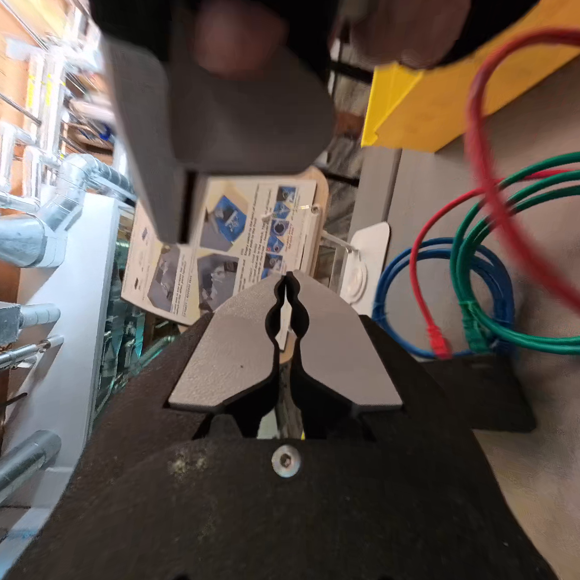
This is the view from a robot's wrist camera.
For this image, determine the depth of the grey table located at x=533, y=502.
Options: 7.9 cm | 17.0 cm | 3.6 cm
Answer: 17.0 cm
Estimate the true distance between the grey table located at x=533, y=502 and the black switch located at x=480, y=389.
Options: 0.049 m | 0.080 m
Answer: 0.080 m
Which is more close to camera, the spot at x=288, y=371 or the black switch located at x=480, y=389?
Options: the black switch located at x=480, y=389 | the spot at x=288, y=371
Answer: the black switch located at x=480, y=389
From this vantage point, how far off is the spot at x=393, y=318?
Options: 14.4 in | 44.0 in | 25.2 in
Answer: 14.4 in
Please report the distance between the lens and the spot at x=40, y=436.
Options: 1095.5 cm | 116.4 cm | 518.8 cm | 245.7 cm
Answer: 245.7 cm
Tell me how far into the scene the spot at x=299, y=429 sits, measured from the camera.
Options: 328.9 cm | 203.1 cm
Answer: 328.9 cm
